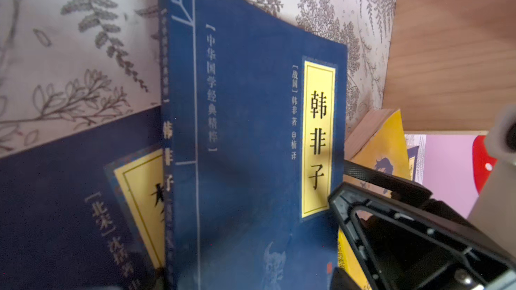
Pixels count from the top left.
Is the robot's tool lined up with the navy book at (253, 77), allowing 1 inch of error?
nope
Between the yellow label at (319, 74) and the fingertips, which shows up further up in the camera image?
the yellow label at (319, 74)
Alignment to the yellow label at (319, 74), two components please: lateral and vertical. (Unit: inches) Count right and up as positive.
1.8, 2.3
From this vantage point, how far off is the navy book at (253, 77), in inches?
4.4
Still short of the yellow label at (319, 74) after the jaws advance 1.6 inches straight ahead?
yep
